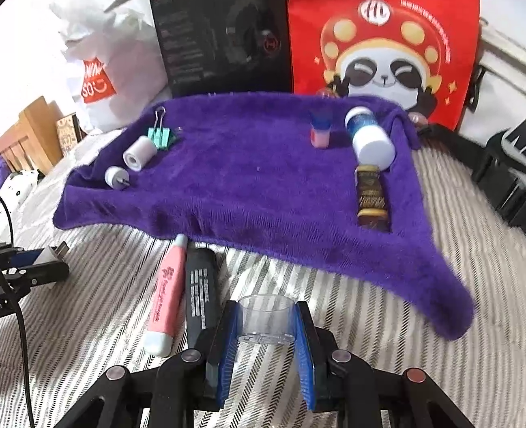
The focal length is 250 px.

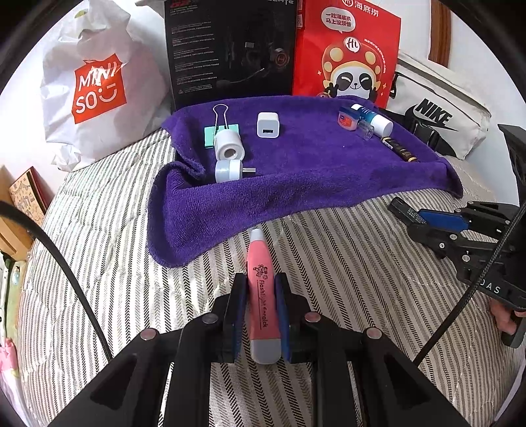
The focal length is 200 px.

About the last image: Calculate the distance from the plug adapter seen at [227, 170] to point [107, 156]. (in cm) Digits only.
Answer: 24.0
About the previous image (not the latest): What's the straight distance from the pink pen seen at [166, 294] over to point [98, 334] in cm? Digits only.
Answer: 6.7
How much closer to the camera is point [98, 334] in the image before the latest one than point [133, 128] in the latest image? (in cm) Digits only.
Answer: 10.1
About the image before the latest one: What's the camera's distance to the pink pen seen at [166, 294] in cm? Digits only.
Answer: 14.2
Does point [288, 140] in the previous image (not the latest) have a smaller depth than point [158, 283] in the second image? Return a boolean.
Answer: false
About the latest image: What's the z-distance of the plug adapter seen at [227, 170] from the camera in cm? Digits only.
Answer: 16.1
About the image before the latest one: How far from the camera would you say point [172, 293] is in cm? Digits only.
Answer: 14.3
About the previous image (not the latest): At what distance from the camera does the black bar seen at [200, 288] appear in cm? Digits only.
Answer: 14.4
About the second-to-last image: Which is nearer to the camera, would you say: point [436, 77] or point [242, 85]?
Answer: point [436, 77]
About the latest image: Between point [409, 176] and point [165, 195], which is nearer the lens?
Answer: point [165, 195]
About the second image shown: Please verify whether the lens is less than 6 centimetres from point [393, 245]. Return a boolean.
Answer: false
